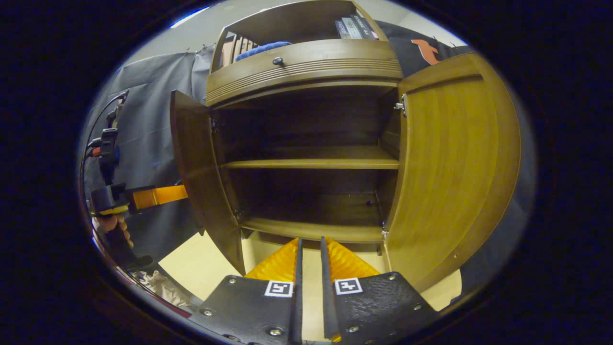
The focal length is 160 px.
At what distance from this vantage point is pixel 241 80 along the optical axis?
28.7 cm

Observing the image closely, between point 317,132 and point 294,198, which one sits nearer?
point 317,132

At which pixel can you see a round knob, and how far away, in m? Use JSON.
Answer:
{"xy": [278, 61], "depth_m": 0.243}

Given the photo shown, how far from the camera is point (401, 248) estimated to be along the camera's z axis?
251 mm

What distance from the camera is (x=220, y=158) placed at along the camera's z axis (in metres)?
0.406

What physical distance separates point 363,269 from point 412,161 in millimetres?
242

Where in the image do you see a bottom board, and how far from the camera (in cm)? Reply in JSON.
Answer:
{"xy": [311, 229], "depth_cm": 49.5}

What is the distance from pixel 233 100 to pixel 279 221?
0.477m

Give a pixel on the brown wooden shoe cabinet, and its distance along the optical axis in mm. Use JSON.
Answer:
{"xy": [306, 72], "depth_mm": 252}

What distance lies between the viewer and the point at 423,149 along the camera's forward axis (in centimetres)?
19.0

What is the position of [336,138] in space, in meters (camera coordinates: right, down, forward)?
(0.111, -0.159, 0.545)

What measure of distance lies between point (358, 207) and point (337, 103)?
463 mm

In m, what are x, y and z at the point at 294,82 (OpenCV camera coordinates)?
(-0.027, -0.225, 0.270)

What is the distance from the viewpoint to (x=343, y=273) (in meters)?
0.080

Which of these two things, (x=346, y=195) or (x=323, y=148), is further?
(x=346, y=195)

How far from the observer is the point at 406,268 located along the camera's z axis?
0.199 m

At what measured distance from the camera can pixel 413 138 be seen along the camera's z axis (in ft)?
0.717

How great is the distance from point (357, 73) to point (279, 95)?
0.658 ft

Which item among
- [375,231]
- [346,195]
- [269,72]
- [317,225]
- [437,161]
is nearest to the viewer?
[437,161]

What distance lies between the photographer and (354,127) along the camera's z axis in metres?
0.514
